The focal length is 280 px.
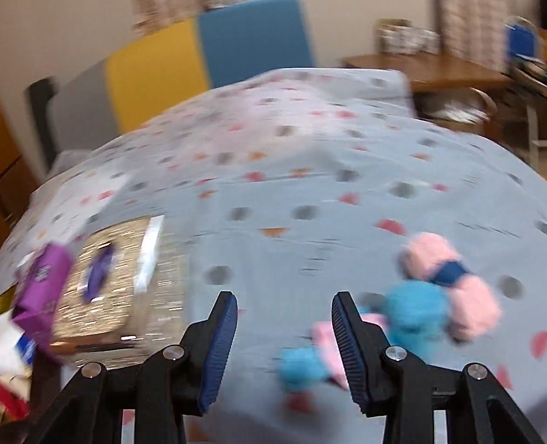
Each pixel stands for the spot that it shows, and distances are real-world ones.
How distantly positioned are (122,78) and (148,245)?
94.1 centimetres

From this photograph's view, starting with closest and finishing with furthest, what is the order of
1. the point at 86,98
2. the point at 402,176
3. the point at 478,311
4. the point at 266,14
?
the point at 478,311 → the point at 402,176 → the point at 266,14 → the point at 86,98

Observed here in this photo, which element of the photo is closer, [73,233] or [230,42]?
[73,233]

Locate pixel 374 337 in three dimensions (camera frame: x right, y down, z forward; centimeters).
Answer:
(3.3, 3.8, 8.3)

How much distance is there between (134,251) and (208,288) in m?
0.11

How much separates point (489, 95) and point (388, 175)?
0.80 metres

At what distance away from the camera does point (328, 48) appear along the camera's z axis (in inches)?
43.70

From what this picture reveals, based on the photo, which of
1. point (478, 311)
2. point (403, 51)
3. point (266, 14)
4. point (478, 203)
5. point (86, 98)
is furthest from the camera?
point (403, 51)

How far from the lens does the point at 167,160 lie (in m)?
0.69

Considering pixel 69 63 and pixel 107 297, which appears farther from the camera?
pixel 69 63

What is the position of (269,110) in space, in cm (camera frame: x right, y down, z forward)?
(-1.1, -25.0, 60.0)

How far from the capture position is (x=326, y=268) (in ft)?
1.06

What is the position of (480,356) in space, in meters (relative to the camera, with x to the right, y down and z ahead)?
(0.192, 0.126, 0.190)

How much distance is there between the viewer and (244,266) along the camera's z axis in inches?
13.98

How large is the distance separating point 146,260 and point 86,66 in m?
1.34

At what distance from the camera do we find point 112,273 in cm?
24.0

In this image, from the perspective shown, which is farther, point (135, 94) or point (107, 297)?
point (135, 94)

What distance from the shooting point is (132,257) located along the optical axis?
25.4 cm

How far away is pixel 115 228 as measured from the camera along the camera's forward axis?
0.30 m

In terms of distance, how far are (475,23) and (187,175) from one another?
4.500ft

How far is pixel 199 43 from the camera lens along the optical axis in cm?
83.6

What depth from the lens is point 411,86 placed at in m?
0.70

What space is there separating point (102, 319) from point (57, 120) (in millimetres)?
1214
